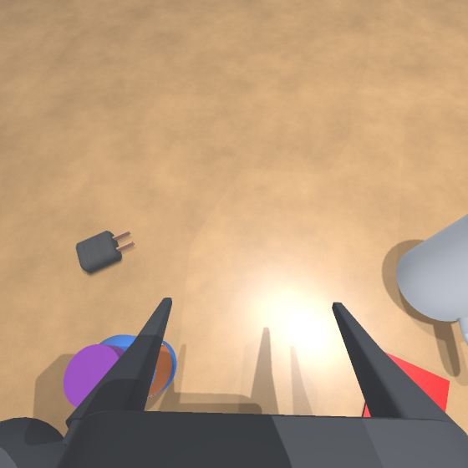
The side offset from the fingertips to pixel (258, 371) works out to 10 millimetres to the right.
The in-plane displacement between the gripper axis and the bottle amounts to 79 millimetres to the left and 33 millimetres down.
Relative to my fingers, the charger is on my left.
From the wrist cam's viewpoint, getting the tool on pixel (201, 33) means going up.
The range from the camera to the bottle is 140 millimetres.
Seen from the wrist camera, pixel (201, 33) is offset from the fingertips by 62 millimetres to the left.
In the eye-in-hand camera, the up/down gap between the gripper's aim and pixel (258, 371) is 106 millimetres down.
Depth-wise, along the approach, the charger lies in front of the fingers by 105 millimetres.
